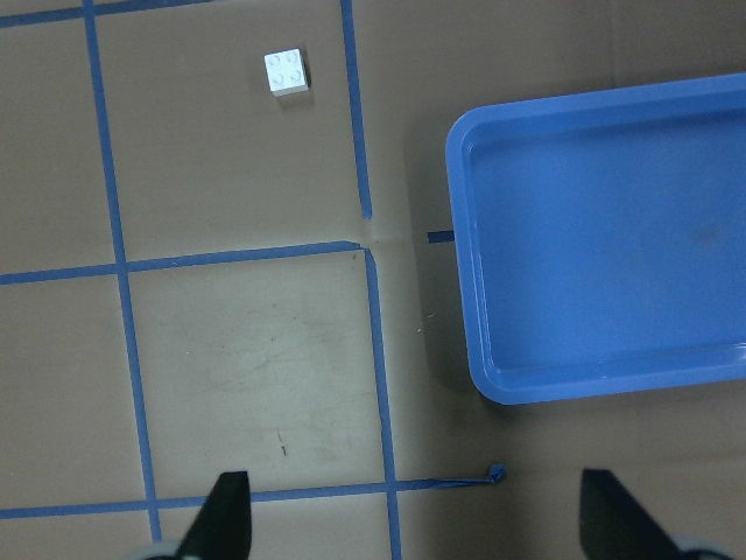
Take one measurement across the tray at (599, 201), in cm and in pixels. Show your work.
True size ≈ 26.7 cm
Opposite edges: (593, 92), (626, 391)
Apparent size = √((626 − 593)² + (391 − 92)²) = 301 px
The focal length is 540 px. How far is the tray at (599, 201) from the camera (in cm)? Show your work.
Depth = focal length × true size ÷ apparent size = 540 × 26.7 ÷ 301 = 47.9 cm
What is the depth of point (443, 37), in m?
0.499
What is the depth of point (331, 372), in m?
0.529
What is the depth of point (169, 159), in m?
0.518
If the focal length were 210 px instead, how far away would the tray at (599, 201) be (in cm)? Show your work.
Depth = focal length × true size ÷ apparent size = 210 × 26.7 ÷ 301 = 18.6 cm
